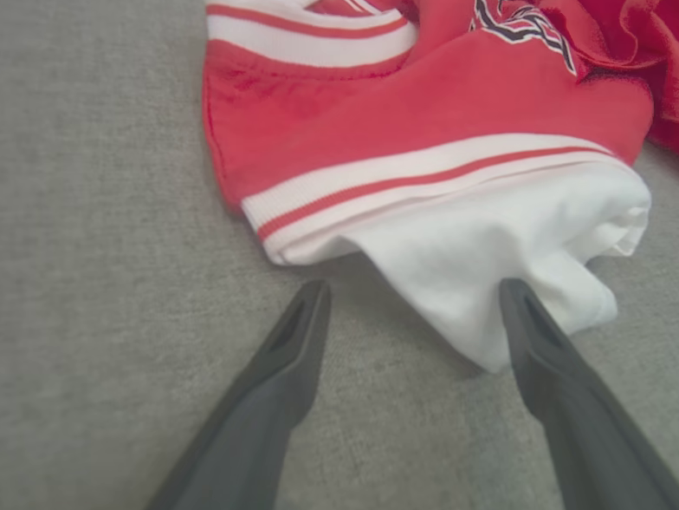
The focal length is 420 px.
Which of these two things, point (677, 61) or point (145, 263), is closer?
point (145, 263)

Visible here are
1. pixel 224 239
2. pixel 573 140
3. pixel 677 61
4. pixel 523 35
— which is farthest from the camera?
pixel 677 61

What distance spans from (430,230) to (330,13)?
0.325 feet

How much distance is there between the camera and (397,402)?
96 millimetres

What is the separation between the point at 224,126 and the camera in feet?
0.416

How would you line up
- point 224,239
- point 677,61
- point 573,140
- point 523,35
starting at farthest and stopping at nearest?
point 677,61 > point 523,35 > point 573,140 > point 224,239

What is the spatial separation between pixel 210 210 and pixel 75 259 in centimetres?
3.0

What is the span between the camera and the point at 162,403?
8.6 centimetres

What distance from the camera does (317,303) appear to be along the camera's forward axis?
0.097 m

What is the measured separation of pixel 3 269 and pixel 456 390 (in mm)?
99

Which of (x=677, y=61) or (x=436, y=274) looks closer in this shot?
(x=436, y=274)

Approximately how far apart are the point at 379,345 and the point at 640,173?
0.601 feet

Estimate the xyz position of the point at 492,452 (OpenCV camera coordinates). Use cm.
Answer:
(3.6, 4.7, 9.5)

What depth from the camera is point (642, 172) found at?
0.647 ft

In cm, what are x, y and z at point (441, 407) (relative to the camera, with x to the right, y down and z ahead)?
(2.4, 3.6, 9.8)

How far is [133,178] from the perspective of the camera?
0.376ft

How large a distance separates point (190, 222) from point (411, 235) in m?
0.054

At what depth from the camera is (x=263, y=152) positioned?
119mm

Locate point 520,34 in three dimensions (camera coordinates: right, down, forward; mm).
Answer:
(79, -98, 177)

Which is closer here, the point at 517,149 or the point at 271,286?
the point at 271,286

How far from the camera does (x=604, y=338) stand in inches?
4.84

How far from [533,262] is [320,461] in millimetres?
67

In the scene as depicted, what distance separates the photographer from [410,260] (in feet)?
0.312
